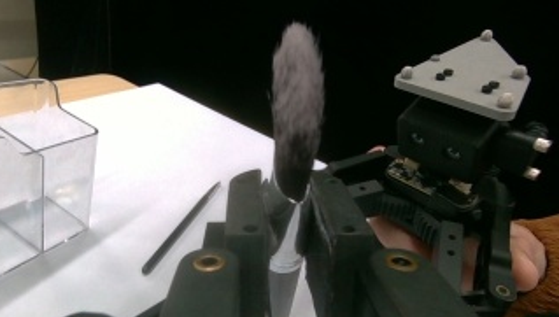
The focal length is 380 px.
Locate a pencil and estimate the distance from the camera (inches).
<181, 228>, 12 inches
